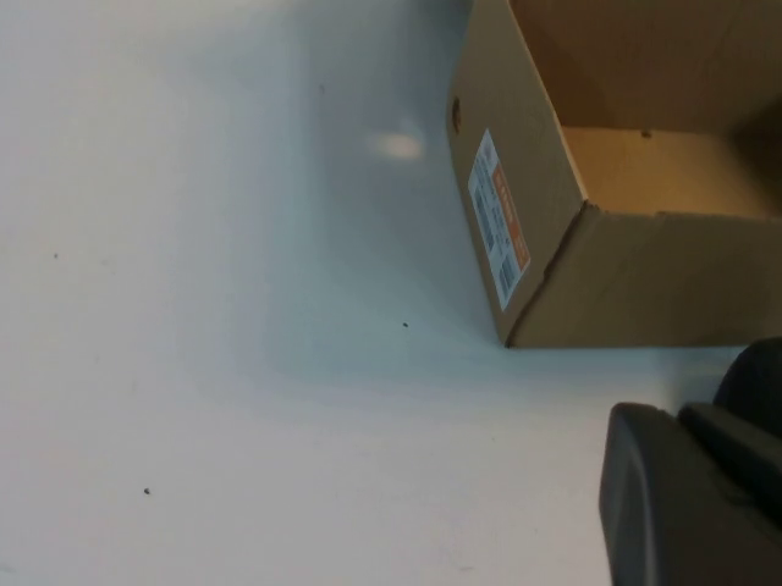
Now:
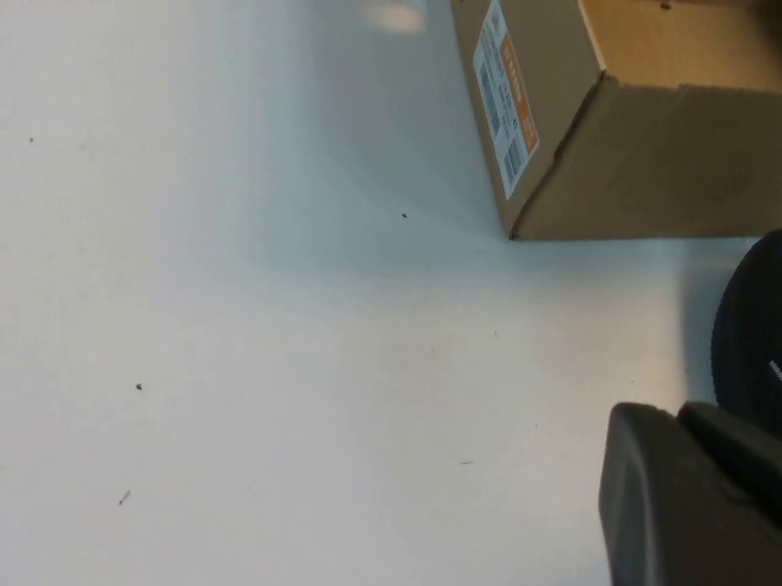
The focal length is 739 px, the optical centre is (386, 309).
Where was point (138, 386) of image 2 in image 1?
[145, 490]
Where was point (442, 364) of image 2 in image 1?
[442, 470]
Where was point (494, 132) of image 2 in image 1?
[488, 248]
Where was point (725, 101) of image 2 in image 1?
[699, 226]
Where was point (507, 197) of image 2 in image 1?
[502, 308]
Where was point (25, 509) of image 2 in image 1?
out of view
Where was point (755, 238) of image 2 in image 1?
[741, 347]
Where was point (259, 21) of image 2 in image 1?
[272, 148]
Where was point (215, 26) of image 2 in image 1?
[232, 152]
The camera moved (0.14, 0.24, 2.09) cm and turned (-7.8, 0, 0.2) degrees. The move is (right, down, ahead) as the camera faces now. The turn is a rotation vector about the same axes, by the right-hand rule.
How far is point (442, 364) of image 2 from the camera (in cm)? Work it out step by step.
Match in image 1: (442, 470)
Lens distortion: small
Corrected for the turn = (442, 470) rotated by (7.8, 0, -0.2) degrees = (441, 367)
Shift in y = 367 - 364 = 3 px, too small to triangulate
Depth ≈ 38.2 cm
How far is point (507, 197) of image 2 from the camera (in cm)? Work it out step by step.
Match in image 1: (502, 308)
Lens distortion: small
Corrected for the turn = (502, 308) rotated by (7.8, 0, -0.2) degrees = (503, 206)
Shift in y = 206 - 197 = 9 px, too small to triangulate
Depth ≈ 41.4 cm
